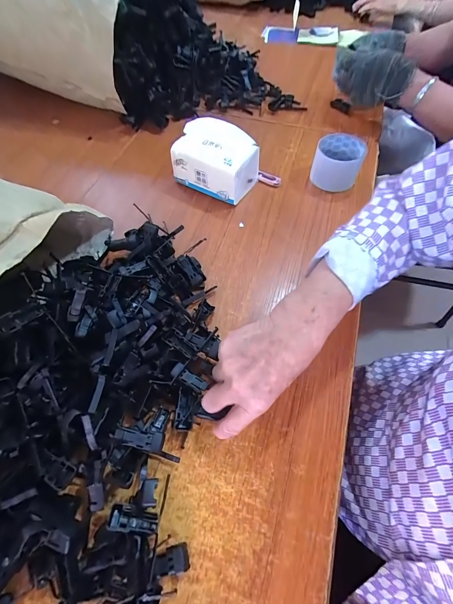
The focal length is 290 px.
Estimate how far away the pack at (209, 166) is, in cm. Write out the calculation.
Edges: (171, 145), (256, 181)
True span ≈ 16.6 cm
Apparent span = √((256 − 171)² + (181 − 145)²) = 92 px
Depth = focal length × true span ÷ apparent span = 290 × 16.6 ÷ 92 = 52.3 cm
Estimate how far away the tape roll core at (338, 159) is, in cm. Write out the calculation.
Edges: (347, 133), (328, 192)
True span ≈ 11.3 cm
Apparent span = √((347 − 328)² + (192 − 133)²) = 62 px
Depth = focal length × true span ÷ apparent span = 290 × 11.3 ÷ 62 = 52.9 cm
